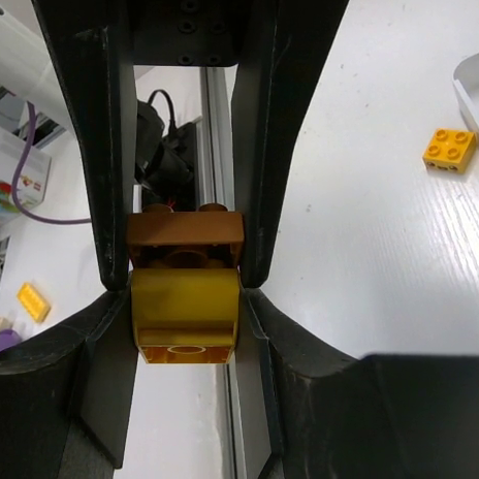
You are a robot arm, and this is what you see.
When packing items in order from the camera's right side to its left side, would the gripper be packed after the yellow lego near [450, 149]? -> yes
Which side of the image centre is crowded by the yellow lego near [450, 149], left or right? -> right
